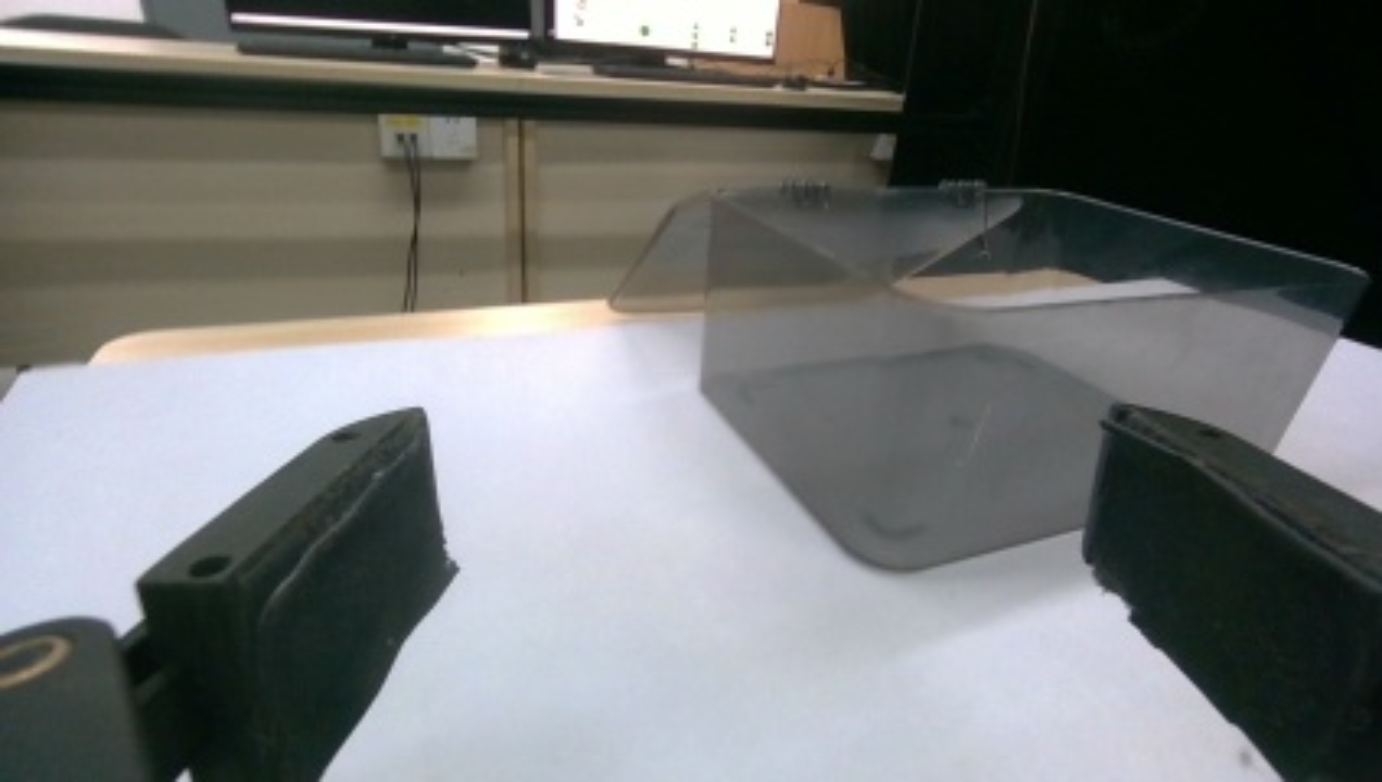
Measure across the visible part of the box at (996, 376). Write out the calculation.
Actual span ~ 25.2 cm
Endpoints: (702, 376), (1315, 376)
Span in the image = 1315 - 702 = 613 px
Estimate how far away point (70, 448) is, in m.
0.26
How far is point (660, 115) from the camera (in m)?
1.14
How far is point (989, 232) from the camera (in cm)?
40.8
